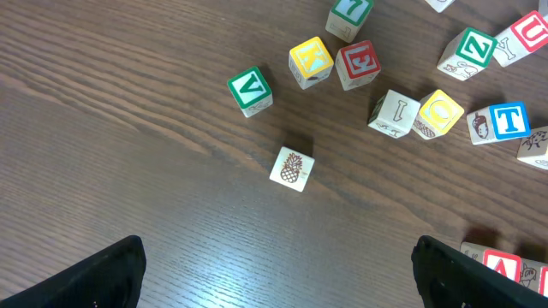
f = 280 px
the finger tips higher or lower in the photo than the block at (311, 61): lower
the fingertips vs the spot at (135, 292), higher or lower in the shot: higher
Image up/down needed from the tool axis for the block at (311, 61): up
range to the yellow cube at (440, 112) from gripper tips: 21.0 centimeters
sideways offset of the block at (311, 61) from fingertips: right: 3.1 centimeters
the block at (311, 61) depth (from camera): 24.2 centimeters
